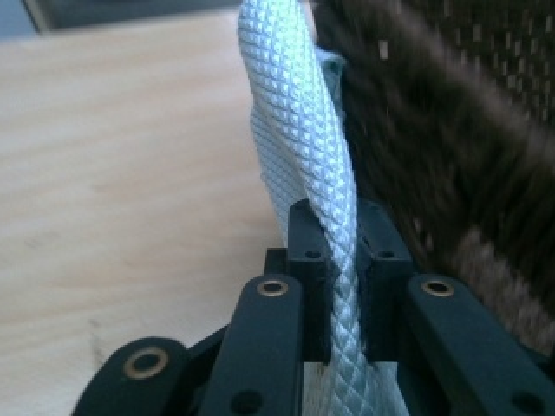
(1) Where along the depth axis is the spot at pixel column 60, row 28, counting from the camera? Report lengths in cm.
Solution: Roughly 141.5 cm.
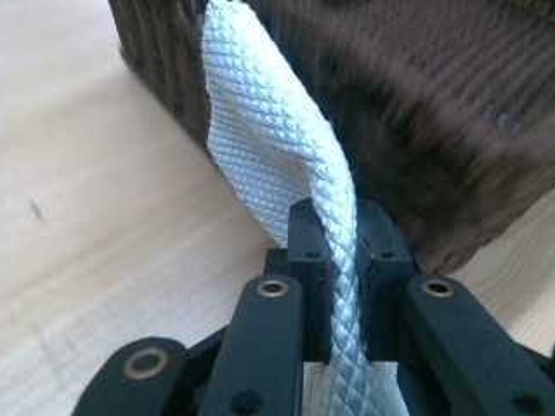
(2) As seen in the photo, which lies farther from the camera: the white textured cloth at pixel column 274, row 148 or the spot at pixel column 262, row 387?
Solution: The white textured cloth at pixel column 274, row 148.
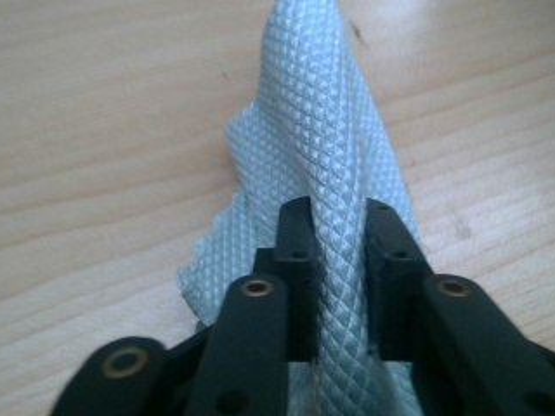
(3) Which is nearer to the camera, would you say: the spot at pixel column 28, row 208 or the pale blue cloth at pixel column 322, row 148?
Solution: The pale blue cloth at pixel column 322, row 148.
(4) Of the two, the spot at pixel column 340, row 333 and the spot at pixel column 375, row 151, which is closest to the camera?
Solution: The spot at pixel column 340, row 333.
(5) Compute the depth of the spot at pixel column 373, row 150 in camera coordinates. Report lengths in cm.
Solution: Roughly 11.8 cm.
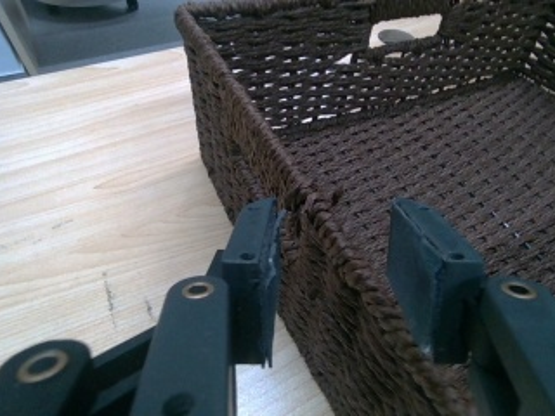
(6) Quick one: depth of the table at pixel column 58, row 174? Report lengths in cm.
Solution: Roughly 30.8 cm.
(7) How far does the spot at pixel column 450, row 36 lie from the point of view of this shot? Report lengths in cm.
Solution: Roughly 34.4 cm.
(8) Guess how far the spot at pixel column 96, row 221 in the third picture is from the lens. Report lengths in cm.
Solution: Roughly 13.6 cm.
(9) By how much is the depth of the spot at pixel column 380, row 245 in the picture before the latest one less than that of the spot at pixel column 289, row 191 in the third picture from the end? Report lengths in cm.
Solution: 5.0 cm.
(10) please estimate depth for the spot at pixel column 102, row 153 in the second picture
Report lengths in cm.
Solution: Roughly 23.1 cm.
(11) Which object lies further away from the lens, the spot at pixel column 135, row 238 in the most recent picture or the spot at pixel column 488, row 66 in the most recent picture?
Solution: The spot at pixel column 488, row 66 in the most recent picture.
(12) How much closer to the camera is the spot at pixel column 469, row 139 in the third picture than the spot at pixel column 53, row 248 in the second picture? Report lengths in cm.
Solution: 4.9 cm.
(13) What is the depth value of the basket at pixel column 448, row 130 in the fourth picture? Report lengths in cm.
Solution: Roughly 34.1 cm.
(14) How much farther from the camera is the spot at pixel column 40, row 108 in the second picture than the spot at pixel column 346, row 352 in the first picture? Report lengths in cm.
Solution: 17.1 cm.
